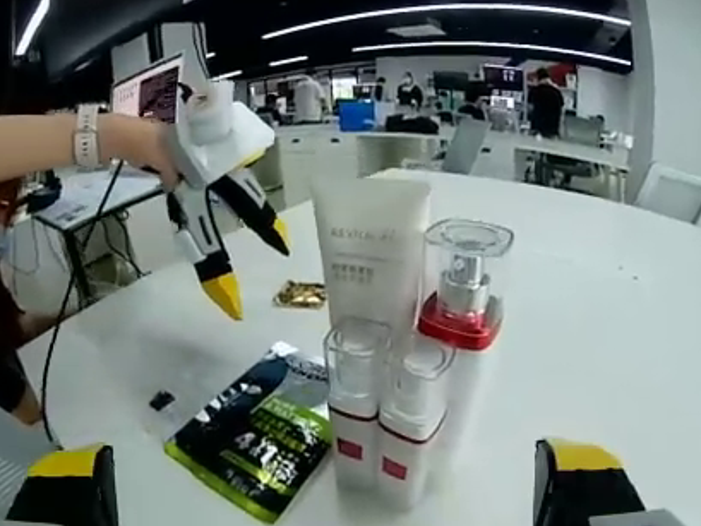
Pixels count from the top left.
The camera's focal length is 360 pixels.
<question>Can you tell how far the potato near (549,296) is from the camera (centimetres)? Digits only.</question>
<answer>not found</answer>
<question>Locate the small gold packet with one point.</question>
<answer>(299,292)</answer>
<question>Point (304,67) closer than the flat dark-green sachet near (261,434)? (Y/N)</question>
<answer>N</answer>
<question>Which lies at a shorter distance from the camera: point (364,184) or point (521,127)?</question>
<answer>point (364,184)</answer>
